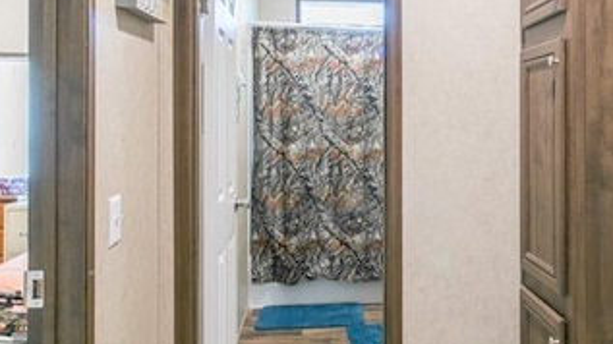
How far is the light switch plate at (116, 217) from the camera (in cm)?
150.1
